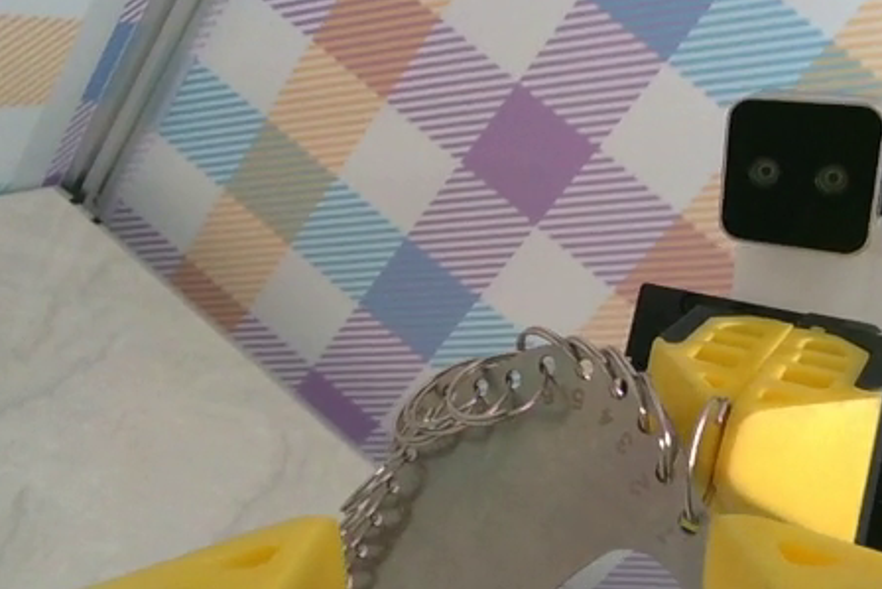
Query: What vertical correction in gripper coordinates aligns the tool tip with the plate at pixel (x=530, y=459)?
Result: 34 mm down
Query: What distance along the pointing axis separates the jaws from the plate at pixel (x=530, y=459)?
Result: 58 mm
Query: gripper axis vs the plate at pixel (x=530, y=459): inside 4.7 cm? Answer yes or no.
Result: yes
